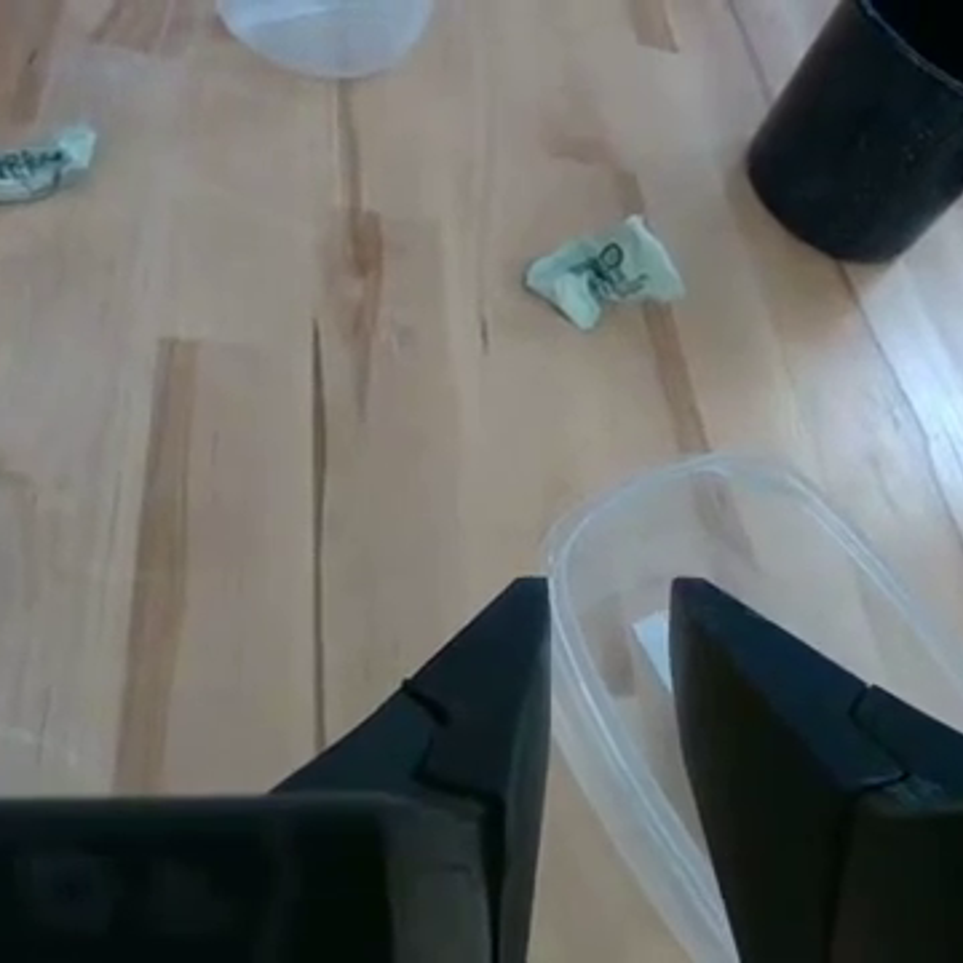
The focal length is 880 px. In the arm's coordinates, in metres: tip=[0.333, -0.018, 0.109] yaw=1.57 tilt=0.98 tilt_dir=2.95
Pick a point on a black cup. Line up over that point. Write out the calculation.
Black cup: pixel (929, 76)
Spot straight below the gripper: (449, 831)
Error right in the picture ≈ 0.142 m
Error up in the picture ≈ 0.246 m
Picture right, in the arm's axes = (cos(yaw), sin(yaw)) = (cos(1.57), sin(1.57)) = (0.001, 1.000)
Picture up, in the arm's axes = (-sin(yaw), cos(yaw)) = (-1.000, 0.001)
Move = error right * picture right + error up * picture up = 0.142 * (0.001, 1.000) + 0.246 * (-1.000, 0.001) = (-0.246, 0.142) m
Target = tip + move = (0.333, -0.018) + (-0.246, 0.142) = (0.087, 0.124) m
Length of the move = sqrt((-0.246)^2 + 0.142^2) = 0.284 m
Already lined up (within 0.02 m)? 0.284 >= 0.02, so no
